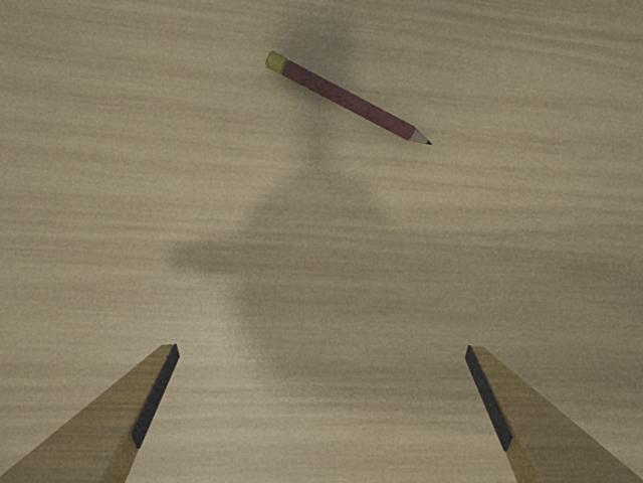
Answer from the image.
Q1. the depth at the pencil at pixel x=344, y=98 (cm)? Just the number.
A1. 17.7

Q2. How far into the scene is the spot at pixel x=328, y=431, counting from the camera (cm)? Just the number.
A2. 19.0

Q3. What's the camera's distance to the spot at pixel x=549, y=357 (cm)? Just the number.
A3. 20.3

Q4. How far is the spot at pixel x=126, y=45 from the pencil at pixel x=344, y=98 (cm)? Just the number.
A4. 10.0

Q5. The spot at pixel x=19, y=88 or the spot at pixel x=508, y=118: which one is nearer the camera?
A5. spot at pixel x=19, y=88

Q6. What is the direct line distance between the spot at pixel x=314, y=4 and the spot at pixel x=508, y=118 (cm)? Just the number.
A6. 11.0

